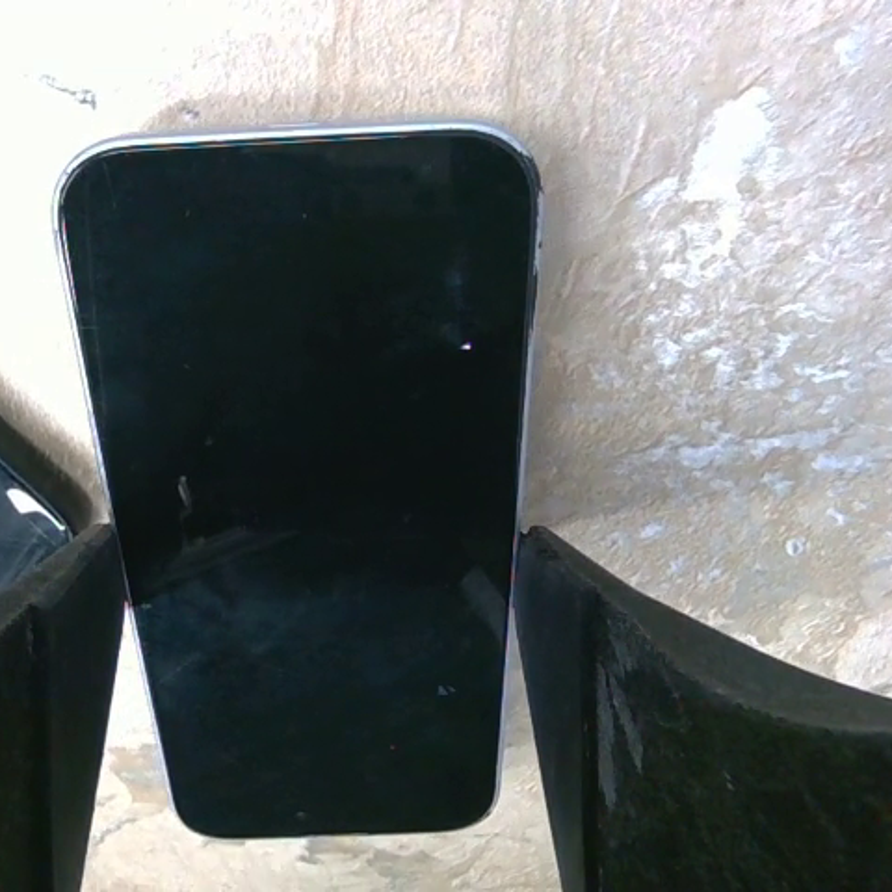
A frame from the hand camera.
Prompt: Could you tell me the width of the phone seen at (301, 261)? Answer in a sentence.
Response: The phone seen at (301, 261) is roughly 0.069 meters across.

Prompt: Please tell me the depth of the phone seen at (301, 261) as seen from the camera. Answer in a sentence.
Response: The phone seen at (301, 261) appears at a camera distance of 0.117 meters.

